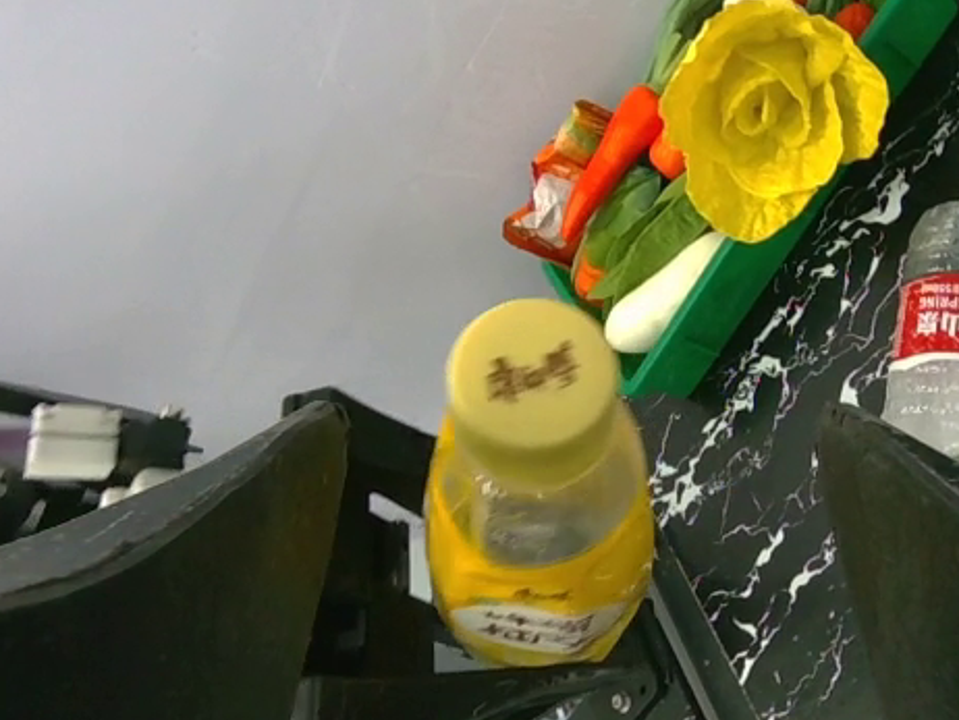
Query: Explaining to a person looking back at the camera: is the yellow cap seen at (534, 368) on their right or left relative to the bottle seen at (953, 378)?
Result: right
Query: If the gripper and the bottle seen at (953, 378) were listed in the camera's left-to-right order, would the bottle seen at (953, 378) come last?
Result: yes
